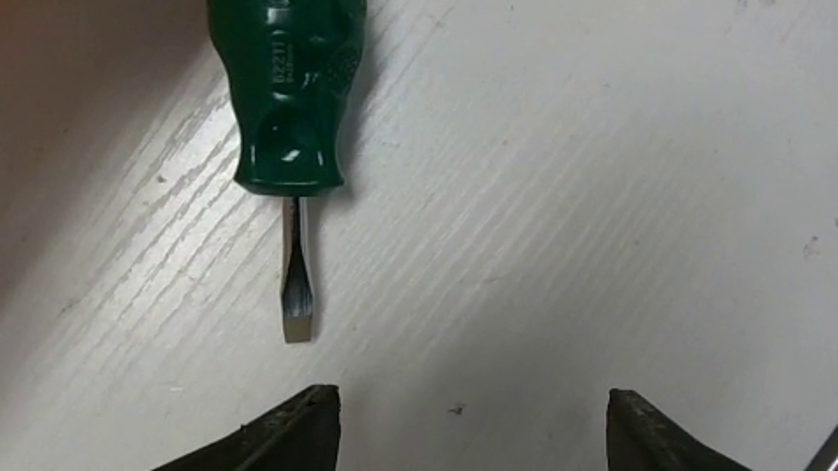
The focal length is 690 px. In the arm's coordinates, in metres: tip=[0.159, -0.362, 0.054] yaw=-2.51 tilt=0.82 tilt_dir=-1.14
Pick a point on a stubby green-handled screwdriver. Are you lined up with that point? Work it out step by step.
Stubby green-handled screwdriver: at (294, 65)
Spot straight below the gripper: (445, 376)
Error right in the image: about -0.035 m
Error up in the image: about 0.072 m
Image right, in the arm's axes = (cos(yaw), sin(yaw)) = (cos(-2.51), sin(-2.51)) = (-0.807, -0.590)
Image up, in the arm's axes = (-sin(yaw), cos(yaw)) = (0.590, -0.807)
Move = error right * image right + error up * image up = -0.035 * (-0.807, -0.590) + 0.072 * (0.590, -0.807) = (0.071, -0.037) m
Target = tip + move = (0.159, -0.362) + (0.071, -0.037) = (0.230, -0.399) m
Distance to move = sqrt(0.071^2 + (-0.037)^2) = 0.080 m
Lined up (within 0.02 m)? 0.080 >= 0.02, so no
